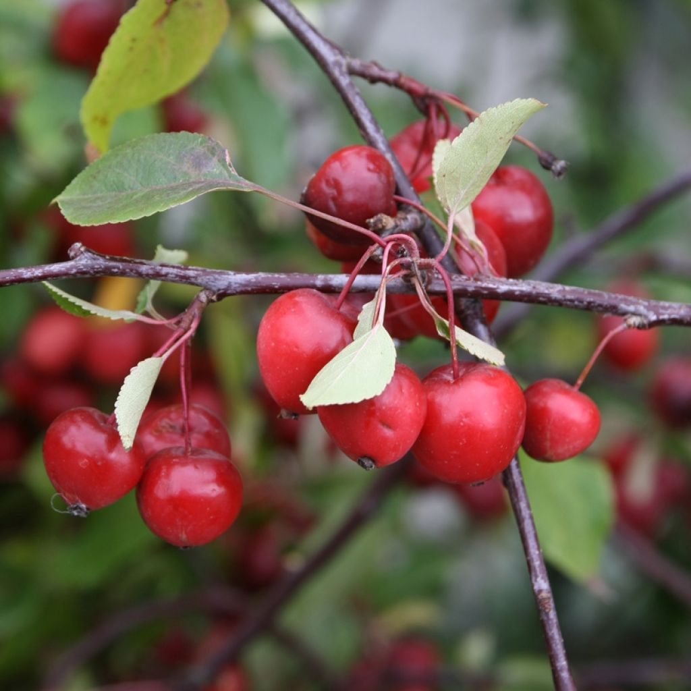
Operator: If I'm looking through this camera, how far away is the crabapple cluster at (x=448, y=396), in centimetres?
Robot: Estimated at 28.6 cm.
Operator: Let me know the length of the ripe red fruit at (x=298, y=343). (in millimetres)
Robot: About 24 mm, I think.
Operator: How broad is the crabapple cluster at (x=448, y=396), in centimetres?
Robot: Maybe 6.8 cm.
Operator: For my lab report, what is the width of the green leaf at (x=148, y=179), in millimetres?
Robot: Around 17 mm, I'd say.
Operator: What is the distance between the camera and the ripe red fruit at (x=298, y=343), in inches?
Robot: Approximately 11.0 in.
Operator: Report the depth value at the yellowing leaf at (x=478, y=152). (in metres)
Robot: 0.296 m or so.
